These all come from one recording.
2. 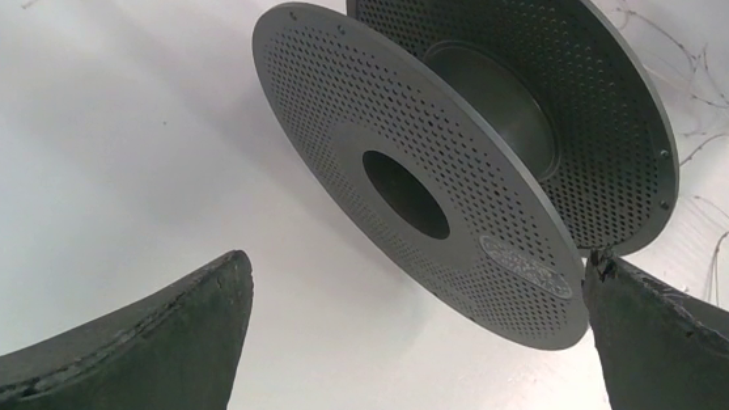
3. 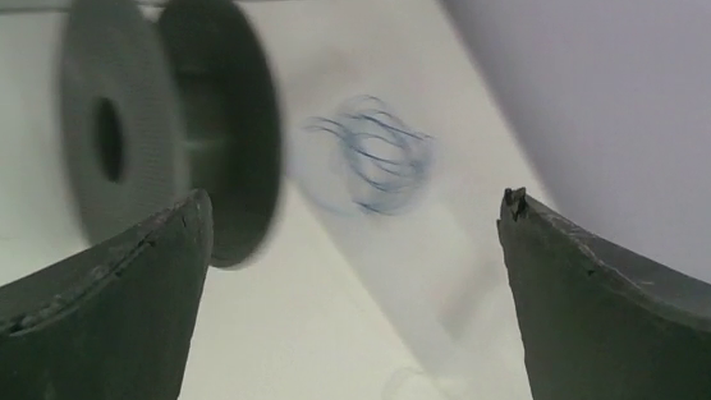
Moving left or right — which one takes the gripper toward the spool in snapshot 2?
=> Right
